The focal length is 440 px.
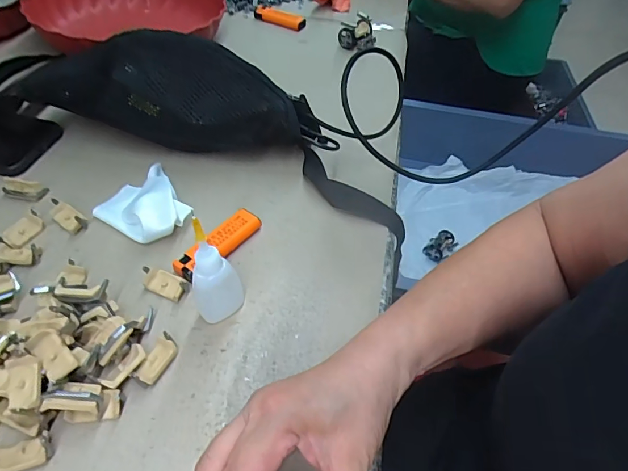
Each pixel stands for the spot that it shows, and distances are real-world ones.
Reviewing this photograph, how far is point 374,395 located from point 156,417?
0.143 meters

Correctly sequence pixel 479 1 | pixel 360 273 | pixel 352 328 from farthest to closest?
pixel 479 1, pixel 360 273, pixel 352 328

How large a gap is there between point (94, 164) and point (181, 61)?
14.1 cm

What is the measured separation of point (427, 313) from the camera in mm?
284

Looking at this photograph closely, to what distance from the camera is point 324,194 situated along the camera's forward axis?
418 mm

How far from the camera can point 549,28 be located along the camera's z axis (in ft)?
2.768

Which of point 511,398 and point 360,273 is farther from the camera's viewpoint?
point 360,273

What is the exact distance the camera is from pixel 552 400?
192mm

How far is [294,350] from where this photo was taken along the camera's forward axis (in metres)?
0.315

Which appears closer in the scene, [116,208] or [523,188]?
[116,208]

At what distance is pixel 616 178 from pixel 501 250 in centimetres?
8.3

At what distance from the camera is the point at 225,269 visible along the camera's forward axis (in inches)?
11.88

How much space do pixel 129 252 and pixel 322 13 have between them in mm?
531

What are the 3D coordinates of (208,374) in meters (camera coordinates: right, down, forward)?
(-0.071, 0.094, 0.300)

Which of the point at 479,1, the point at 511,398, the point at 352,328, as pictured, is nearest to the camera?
the point at 511,398

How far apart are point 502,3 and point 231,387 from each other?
738mm

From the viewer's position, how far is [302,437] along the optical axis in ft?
0.736

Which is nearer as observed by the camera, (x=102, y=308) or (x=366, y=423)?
(x=366, y=423)

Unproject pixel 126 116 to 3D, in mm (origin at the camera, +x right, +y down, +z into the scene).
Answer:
(-179, -114, 423)

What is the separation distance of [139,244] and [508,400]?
0.970 ft

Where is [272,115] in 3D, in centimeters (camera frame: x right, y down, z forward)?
(-3.9, -11.4, 42.1)

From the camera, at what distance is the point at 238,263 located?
36.6 cm

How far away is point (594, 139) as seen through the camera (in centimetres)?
77.0
